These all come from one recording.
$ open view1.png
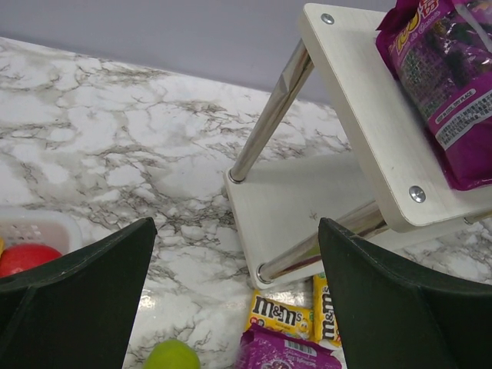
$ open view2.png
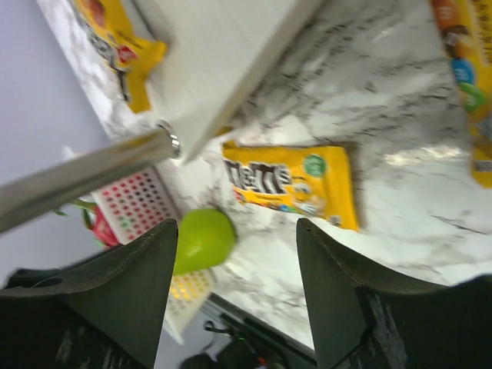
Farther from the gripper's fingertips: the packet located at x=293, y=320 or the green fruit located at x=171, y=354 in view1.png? the packet
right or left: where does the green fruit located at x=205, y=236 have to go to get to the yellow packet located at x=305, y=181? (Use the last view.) right
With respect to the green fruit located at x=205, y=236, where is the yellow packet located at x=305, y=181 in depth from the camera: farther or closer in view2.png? closer
